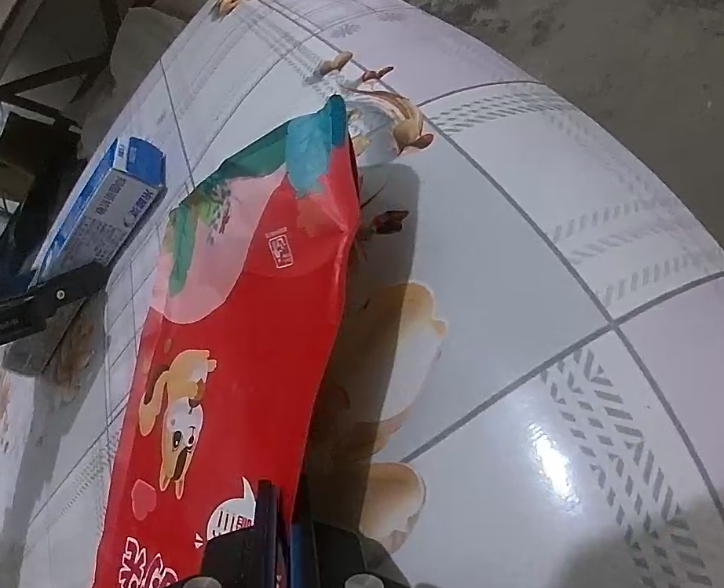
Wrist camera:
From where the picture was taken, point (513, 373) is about 9.9 centimeters away.
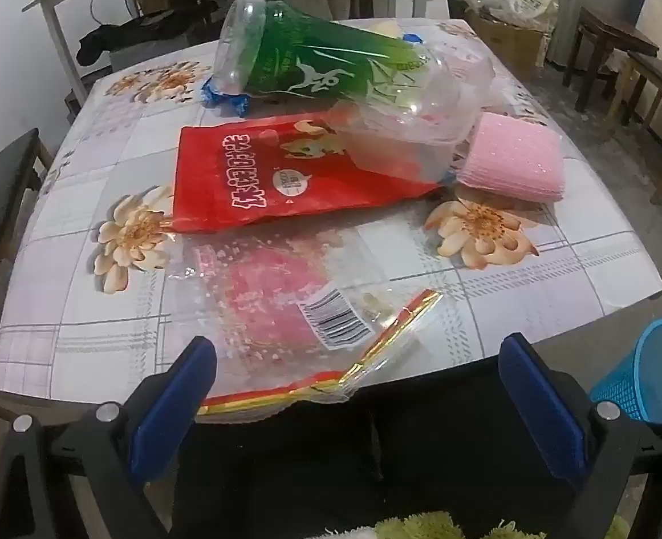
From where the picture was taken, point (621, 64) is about 86.0 centimeters away.
